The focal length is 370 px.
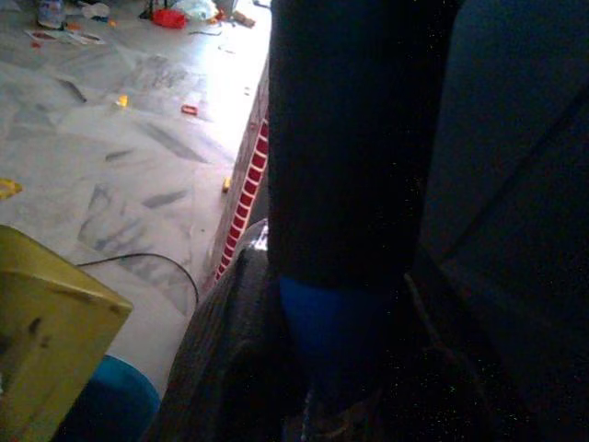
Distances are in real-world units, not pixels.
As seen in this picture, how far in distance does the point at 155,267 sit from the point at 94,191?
14.42 inches

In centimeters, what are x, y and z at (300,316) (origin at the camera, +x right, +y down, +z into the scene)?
(0.1, 1.6, 6.2)

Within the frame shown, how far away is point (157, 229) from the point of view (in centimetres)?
115.7

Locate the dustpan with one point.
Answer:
(46, 350)

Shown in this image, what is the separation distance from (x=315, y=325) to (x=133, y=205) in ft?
4.109

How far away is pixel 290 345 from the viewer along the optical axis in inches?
2.51

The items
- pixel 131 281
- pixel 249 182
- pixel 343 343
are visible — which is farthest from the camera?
pixel 131 281

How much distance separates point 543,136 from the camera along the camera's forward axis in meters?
0.303

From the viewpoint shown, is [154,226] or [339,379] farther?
[154,226]

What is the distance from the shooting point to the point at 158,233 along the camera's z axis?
114.6 centimetres

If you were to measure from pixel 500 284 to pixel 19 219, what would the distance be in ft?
3.793

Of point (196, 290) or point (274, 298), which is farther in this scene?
point (196, 290)

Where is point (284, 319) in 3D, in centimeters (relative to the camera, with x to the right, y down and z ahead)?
(-0.2, 1.7, 6.3)

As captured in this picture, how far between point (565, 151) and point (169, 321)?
88.8 centimetres

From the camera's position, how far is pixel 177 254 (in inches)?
43.61

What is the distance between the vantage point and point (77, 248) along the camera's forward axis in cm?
101.7

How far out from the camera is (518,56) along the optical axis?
28.5 centimetres

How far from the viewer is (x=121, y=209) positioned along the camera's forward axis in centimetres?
117.4
